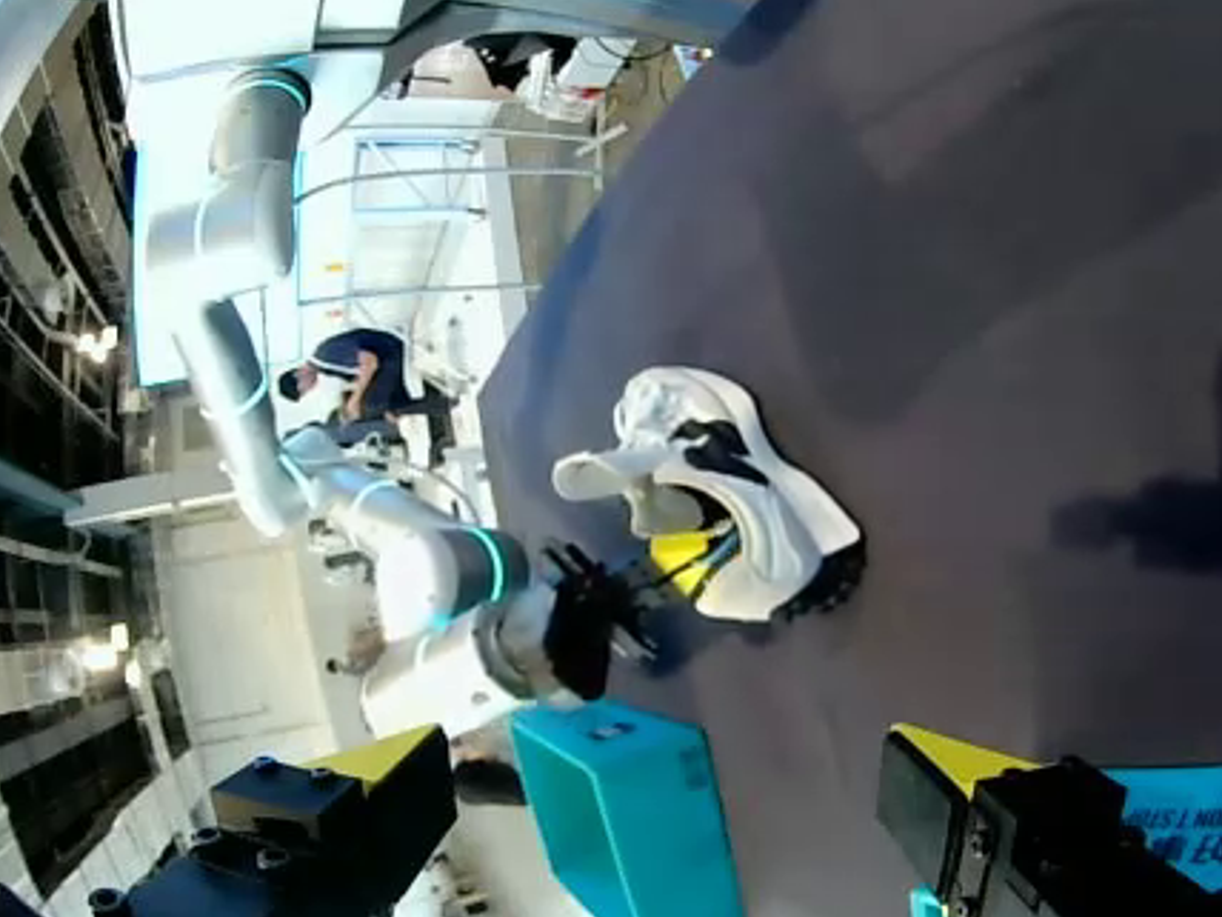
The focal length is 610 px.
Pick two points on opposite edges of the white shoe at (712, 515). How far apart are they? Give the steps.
True span ≈ 13.7 cm
Edges: (663, 572), (775, 446)
Span in the image = √((775 − 663)² + (572 − 446)²) = 169 px
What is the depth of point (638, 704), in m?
0.79
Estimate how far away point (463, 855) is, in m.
7.02
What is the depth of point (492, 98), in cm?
265.2
